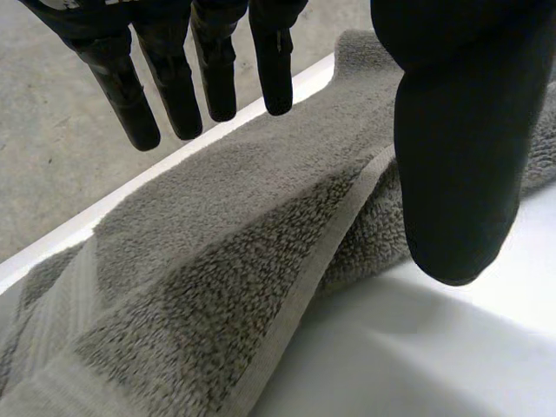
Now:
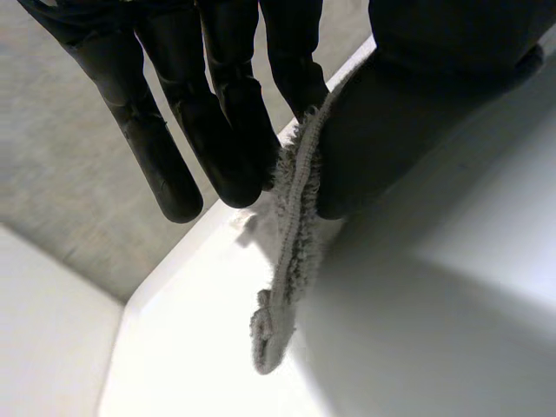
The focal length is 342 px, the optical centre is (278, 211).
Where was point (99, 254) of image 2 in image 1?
out of view
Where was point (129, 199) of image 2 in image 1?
out of view
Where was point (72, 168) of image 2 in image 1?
out of view
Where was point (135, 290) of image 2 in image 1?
out of view
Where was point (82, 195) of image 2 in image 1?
out of view
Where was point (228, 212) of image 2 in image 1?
[45, 252]
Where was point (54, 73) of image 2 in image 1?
out of view
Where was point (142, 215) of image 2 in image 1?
out of view
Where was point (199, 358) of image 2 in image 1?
out of view
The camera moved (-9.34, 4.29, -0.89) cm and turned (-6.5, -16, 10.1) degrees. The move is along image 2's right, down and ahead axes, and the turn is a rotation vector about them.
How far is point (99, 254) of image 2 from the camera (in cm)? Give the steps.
In image 1: out of view, so can't triangulate
Estimated depth: about 64.9 cm
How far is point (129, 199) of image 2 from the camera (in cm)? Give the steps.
In image 1: out of view, so can't triangulate
Estimated depth: about 64.6 cm
